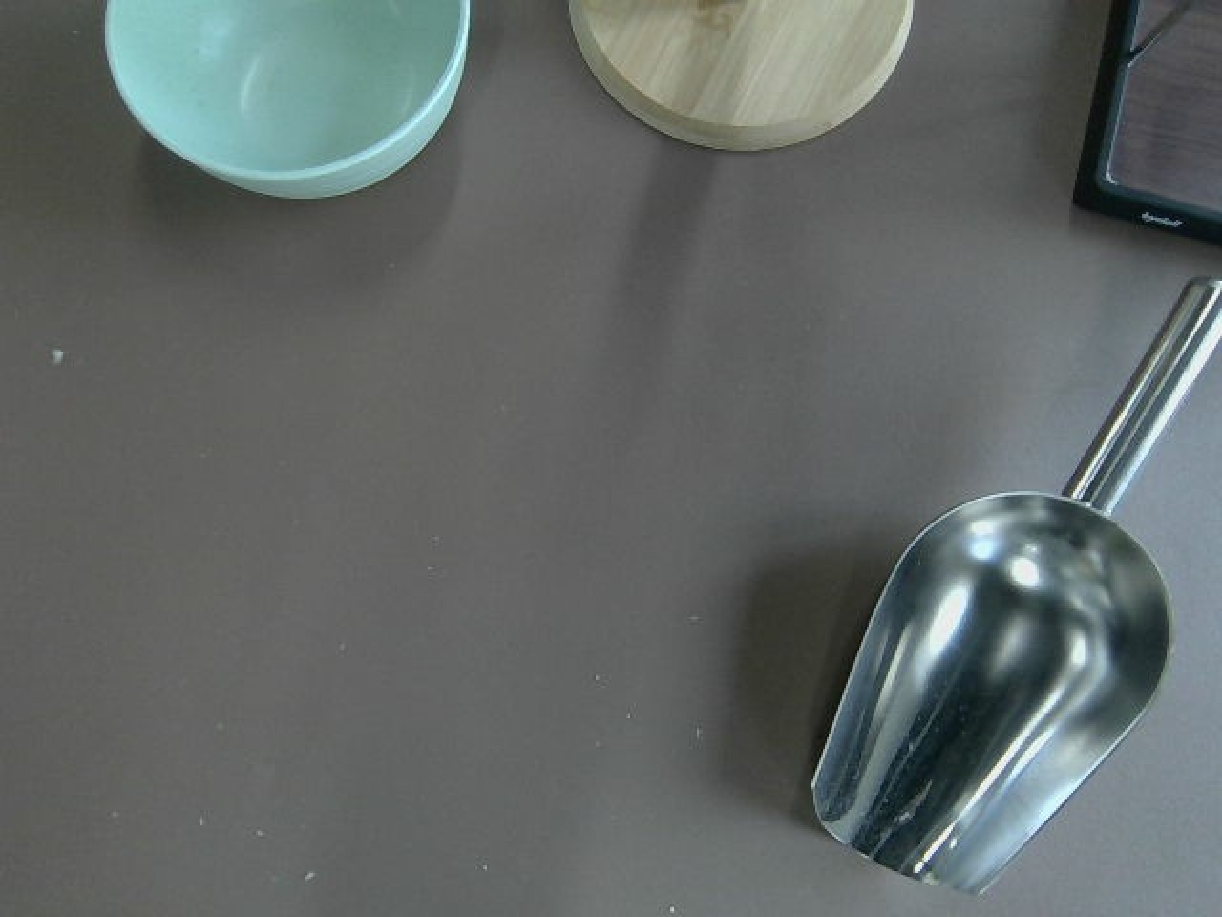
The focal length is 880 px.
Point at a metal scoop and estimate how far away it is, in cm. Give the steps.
Position in the image: (1012, 658)
Endpoints: (967, 504), (1160, 678)
Span in pixels = sqrt((1160 - 967)^2 + (678 - 504)^2) = 260 px
Real span ≈ 8.6 cm
Depth = focal length * real span / span in pixels = 880 * 8.6 / 260 = 29.1 cm
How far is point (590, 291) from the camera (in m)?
0.365
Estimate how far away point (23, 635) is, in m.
0.340
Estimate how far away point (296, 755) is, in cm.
33.2
